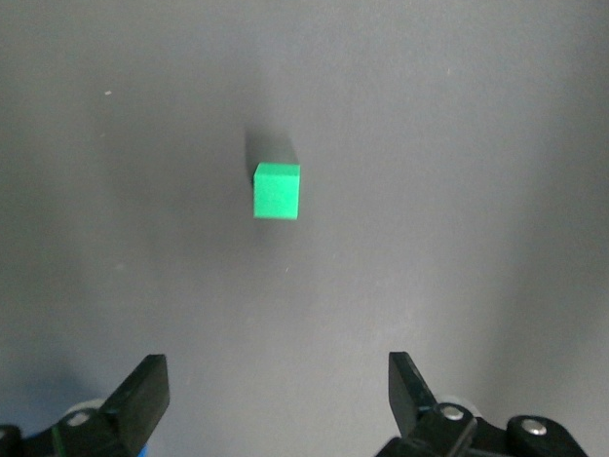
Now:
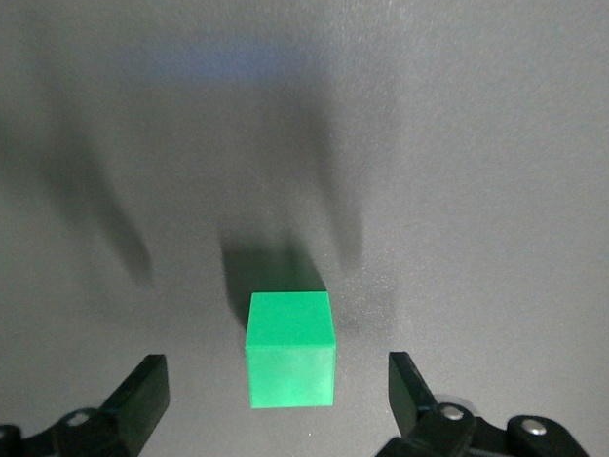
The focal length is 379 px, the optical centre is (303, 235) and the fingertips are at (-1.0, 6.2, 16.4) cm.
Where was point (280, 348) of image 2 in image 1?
[271, 177]
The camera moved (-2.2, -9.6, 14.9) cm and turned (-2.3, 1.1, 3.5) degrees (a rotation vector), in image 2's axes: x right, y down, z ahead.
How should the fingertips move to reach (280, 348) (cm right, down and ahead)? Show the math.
Match in image 1: (271, 177)
Lens distortion: small
Corrected for the turn = (271, 177) rotated by (2.3, -1.1, -3.5) degrees = (259, 164)
Parallax in y = 164 - 348 = -184 px
Pixels from centre = 164 - 235 = -71 px
Depth = (focal length · move down - pixels from centre · move ahead) / parallax = (379 · (-9.6) - (-71) · 14.9) / (-184) = (-3638.4 - (-1057.9)) / (-184) = -2580.5 / (-184) = 14.0 cm
Right of the camera = (x - centre x) · depth / focal length = (280 - 303) · 14.0 / 379 = -0.8 cm
Down from the camera = (y - centre y) · depth / focal length = (348 - 235) · 14.0 / 379 = 4.2 cm
From the fingertips = (right, down, depth) - fingertips = (-0.8, 4.2, 14.0) - (-1.0, 6.2, 16.4) = (0.2, -2.0, -2.4) cm
Between the fingers? no
